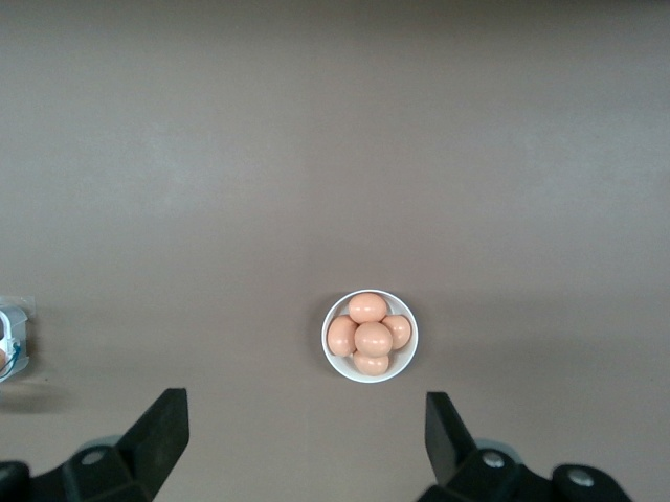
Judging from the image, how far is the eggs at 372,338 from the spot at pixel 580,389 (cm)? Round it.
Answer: 32 centimeters.
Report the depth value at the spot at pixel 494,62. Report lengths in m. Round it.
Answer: 0.53 meters.
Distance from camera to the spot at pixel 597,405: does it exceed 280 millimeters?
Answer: Yep.
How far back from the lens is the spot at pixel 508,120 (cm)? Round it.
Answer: 53 centimeters.
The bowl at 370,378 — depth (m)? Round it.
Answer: 0.51 meters.
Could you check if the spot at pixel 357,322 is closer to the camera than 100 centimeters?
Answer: Yep.
